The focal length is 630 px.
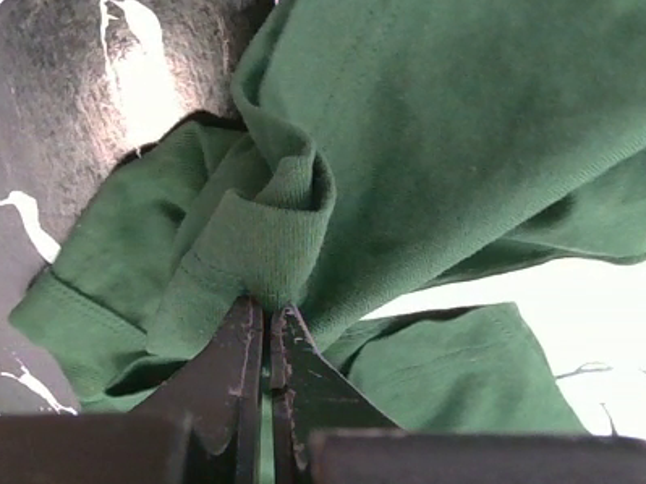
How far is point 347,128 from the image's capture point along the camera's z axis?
0.189 meters

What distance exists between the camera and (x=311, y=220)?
14.1 centimetres

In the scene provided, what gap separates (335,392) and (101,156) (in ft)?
0.454

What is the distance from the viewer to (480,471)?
0.033 metres

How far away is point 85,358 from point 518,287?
0.158 meters

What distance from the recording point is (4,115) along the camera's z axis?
189mm

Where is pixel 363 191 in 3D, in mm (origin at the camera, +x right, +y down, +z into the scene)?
(12, -15, 189)

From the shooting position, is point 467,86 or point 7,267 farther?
point 7,267

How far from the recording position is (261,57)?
0.587 feet

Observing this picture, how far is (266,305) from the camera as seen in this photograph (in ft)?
0.475

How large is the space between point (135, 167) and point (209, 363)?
11.3 centimetres

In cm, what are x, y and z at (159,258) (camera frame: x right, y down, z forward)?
(-5.6, 0.6, 21.3)

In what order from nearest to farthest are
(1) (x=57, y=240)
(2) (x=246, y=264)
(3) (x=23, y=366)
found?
1. (2) (x=246, y=264)
2. (1) (x=57, y=240)
3. (3) (x=23, y=366)

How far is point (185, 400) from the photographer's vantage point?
0.085m

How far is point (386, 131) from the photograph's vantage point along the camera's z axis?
0.189 m

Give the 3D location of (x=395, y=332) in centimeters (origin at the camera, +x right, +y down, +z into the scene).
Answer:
(2.5, 3.2, 22.7)

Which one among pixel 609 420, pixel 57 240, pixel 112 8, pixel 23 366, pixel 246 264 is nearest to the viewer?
pixel 246 264

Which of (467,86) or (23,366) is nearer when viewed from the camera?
(467,86)

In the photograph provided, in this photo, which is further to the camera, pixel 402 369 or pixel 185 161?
pixel 402 369

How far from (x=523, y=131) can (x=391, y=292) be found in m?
0.059

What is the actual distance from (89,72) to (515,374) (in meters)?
0.186

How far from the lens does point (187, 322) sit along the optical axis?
15.3 cm

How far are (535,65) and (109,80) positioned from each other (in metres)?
0.126
